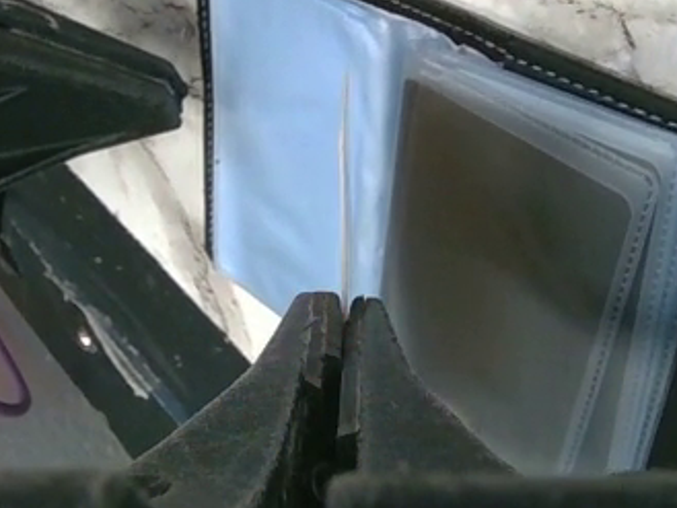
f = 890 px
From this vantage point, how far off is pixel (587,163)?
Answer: 14.5 cm.
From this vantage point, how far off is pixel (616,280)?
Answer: 15.0 cm.
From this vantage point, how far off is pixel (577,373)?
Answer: 16.5 cm.
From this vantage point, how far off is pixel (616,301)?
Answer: 15.2 cm.
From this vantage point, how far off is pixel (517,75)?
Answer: 15.4 cm.
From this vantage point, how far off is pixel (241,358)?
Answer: 29.4 cm.
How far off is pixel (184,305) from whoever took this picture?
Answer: 31.5 cm.
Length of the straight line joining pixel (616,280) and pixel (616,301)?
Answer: 0.4 cm.
